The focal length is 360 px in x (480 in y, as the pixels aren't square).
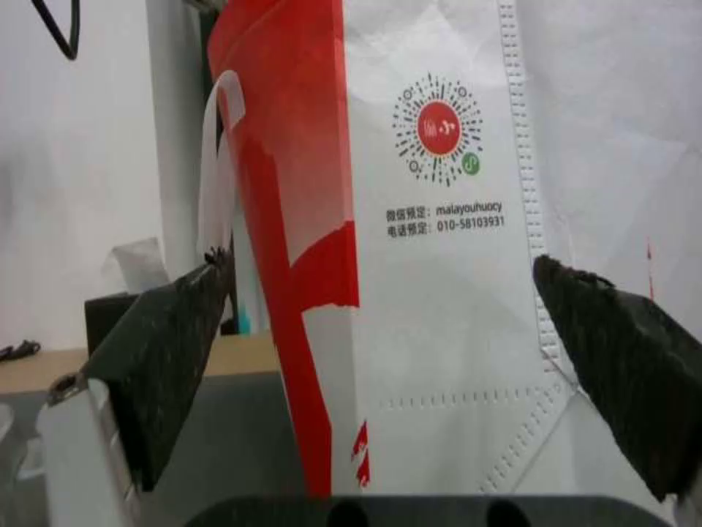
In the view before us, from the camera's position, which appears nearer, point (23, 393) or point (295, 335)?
point (295, 335)

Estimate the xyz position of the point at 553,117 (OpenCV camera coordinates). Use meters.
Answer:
(0.105, -0.057, 0.188)

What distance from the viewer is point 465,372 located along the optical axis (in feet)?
0.582

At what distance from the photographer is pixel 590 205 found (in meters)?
0.184

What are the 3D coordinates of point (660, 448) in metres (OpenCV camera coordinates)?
(0.065, 0.030, 0.076)

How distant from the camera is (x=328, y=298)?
186 millimetres

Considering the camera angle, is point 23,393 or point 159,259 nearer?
point 23,393

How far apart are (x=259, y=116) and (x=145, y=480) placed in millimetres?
176

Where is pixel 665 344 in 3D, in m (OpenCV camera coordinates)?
(0.067, 0.013, 0.076)

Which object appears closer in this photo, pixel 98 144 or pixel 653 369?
pixel 653 369

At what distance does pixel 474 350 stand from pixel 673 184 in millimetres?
128

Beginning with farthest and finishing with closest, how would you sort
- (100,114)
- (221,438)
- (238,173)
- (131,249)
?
(100,114) > (131,249) > (221,438) > (238,173)

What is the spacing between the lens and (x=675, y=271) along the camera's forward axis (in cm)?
19.0

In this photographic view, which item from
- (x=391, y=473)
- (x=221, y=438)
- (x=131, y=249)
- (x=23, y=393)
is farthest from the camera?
(x=131, y=249)

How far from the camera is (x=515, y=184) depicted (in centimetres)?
18.4

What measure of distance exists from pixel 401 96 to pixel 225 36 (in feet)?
0.430

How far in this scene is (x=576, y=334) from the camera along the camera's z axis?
9.9cm

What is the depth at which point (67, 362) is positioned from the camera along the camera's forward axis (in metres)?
0.737

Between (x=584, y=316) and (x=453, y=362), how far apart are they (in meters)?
0.087

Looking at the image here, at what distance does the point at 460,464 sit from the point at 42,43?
1.116 metres

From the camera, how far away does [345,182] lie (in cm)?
18.4

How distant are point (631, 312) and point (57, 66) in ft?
3.691

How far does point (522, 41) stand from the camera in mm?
194
